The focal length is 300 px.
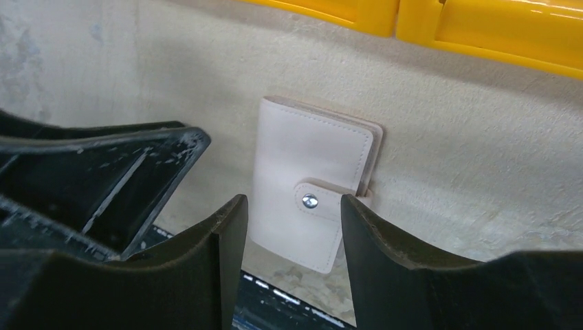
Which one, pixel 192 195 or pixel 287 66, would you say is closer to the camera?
pixel 287 66

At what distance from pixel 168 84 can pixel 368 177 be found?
0.556 feet

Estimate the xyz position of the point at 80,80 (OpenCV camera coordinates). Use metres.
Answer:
(-0.206, -0.085, 0.281)

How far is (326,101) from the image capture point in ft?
0.599

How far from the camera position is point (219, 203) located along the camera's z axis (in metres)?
0.257

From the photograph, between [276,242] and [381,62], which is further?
[276,242]

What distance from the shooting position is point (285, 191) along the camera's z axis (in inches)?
7.76

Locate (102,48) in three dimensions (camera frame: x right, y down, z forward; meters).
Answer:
(-0.167, -0.104, 0.253)

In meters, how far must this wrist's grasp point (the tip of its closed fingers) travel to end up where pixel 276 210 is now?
0.059

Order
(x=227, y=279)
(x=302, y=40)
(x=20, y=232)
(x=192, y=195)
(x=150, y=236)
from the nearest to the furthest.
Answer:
(x=227, y=279) < (x=20, y=232) < (x=302, y=40) < (x=192, y=195) < (x=150, y=236)

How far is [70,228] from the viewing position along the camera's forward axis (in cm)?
13.9

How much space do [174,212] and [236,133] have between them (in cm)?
12.1

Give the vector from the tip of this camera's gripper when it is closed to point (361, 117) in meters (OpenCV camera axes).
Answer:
(0.040, -0.046, 0.027)

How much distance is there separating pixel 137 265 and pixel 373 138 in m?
0.137

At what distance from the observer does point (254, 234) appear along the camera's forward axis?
8.78 inches

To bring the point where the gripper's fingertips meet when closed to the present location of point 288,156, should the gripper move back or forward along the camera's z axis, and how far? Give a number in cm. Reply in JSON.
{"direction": "forward", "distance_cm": 4.1}

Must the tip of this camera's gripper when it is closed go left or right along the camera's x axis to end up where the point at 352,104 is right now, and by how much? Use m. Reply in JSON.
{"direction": "right", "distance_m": 0.034}

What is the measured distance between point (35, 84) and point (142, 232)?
11.15 inches

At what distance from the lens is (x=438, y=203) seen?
0.573 ft

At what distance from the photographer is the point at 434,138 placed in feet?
0.535

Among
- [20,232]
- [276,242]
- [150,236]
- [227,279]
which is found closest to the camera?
[227,279]

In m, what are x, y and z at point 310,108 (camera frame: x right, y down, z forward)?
(0.008, -0.039, 0.189)

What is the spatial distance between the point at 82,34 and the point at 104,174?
0.612 ft

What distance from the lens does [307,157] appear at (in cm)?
18.5

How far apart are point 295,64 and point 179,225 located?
0.199 meters

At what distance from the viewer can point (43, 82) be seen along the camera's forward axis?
0.309 metres

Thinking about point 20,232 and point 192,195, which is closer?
point 20,232
